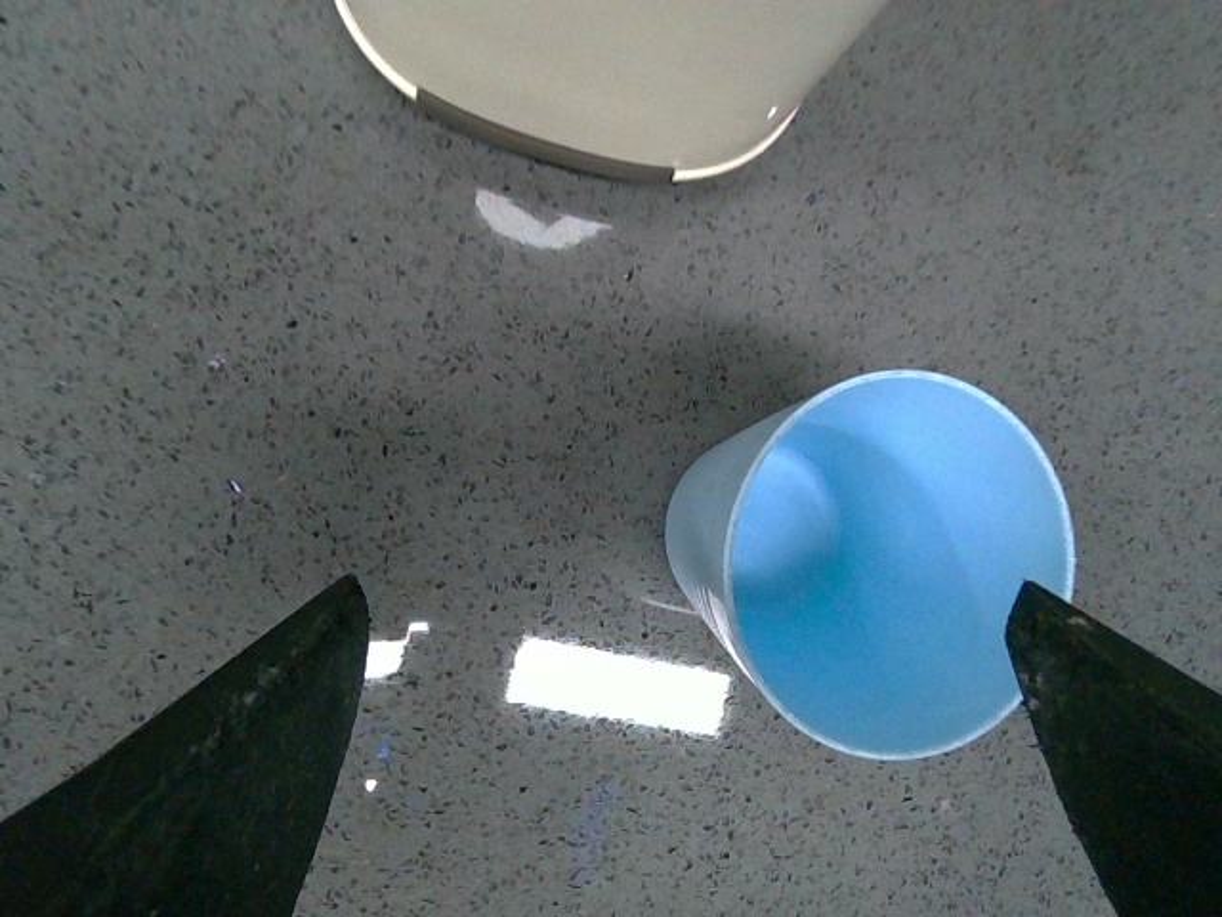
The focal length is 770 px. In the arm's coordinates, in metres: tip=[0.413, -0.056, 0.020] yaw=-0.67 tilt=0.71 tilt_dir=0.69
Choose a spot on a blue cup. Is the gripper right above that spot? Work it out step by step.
Blue cup: at (854, 543)
Going straight down, the gripper lands at: (559, 614)
Error right in the picture ≈ 0.084 m
Error up in the picture ≈ 0.022 m
Picture right, in the arm's axes = (cos(yaw), sin(yaw)) = (cos(-0.67), sin(-0.67)) = (0.784, -0.621)
Picture up, in the arm's axes = (-sin(yaw), cos(yaw)) = (0.621, 0.784)
Move = error right · picture right + error up · picture up = 0.084 · (0.784, -0.621) + 0.022 · (0.621, 0.784) = (0.080, -0.035) m
Goal = tip + move = (0.413, -0.056) + (0.080, -0.035) = (0.493, -0.091) m
Distance to move = √(0.080² + (-0.035)²) = 0.087 m
Lined up (within 0.02 m)? 0.087 ≥ 0.02, so no
